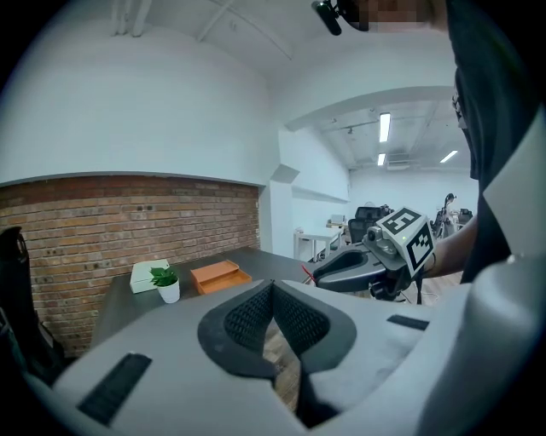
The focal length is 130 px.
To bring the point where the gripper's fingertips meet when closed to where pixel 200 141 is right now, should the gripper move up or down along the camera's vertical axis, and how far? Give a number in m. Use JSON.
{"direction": "up", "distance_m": 0.666}

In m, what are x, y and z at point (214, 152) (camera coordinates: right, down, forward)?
(-0.499, -0.559, 0.974)

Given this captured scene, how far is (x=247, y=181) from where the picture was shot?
1.25 meters

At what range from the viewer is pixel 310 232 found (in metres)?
2.07

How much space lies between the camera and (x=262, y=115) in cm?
137.0

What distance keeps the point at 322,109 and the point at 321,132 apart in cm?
232.5

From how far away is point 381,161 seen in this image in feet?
12.16

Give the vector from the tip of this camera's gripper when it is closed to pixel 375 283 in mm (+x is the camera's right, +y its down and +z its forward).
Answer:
(141, 44, 36)

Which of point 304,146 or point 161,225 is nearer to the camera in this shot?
point 161,225

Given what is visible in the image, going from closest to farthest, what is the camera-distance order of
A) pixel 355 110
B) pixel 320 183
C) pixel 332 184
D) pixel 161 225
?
pixel 161 225 → pixel 355 110 → pixel 320 183 → pixel 332 184

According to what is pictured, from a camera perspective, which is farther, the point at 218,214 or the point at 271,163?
the point at 271,163

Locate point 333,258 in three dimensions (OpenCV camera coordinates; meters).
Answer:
(0.105, 0.071, 0.206)

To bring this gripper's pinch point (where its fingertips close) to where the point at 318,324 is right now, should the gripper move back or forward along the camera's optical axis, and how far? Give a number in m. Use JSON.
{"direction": "back", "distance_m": 0.059}

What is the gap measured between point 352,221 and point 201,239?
69.48 inches

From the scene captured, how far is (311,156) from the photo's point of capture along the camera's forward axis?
2.47m

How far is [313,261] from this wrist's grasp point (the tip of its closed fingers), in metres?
2.86

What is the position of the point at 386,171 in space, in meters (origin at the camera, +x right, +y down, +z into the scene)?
(4.750, -1.938, 4.236)

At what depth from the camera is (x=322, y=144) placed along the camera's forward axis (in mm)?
2942

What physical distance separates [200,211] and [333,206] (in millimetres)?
3747

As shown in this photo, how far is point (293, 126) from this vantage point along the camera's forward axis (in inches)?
54.70

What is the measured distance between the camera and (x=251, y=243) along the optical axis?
146.6 centimetres

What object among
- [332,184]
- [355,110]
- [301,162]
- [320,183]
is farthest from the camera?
[332,184]

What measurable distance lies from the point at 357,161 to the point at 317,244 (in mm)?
4363

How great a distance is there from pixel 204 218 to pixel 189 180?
0.35 m

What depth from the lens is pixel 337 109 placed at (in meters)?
1.02

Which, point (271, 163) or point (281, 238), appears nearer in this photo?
point (271, 163)

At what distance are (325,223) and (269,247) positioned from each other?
2318 mm
